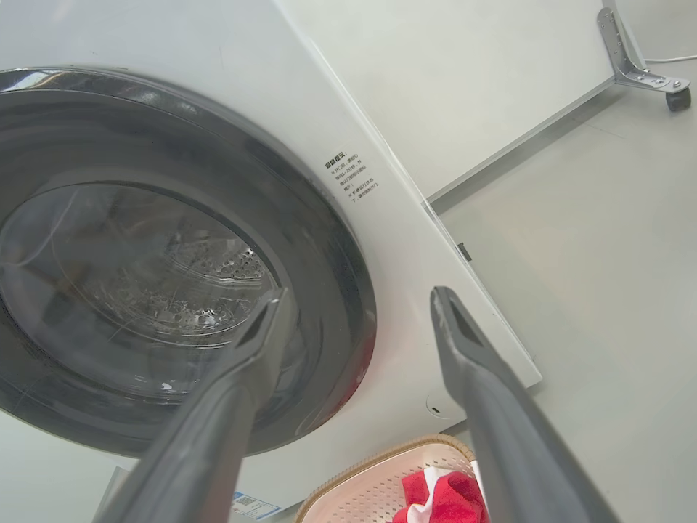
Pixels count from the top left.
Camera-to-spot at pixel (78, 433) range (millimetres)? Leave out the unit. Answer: 465
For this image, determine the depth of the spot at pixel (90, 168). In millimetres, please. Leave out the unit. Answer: 327
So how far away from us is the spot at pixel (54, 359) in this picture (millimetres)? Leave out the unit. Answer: 441
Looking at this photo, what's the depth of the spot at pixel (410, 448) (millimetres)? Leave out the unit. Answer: 445
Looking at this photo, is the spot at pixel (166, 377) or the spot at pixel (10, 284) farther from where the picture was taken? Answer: spot at pixel (166, 377)
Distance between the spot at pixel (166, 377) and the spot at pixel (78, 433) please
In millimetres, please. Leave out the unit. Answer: 129
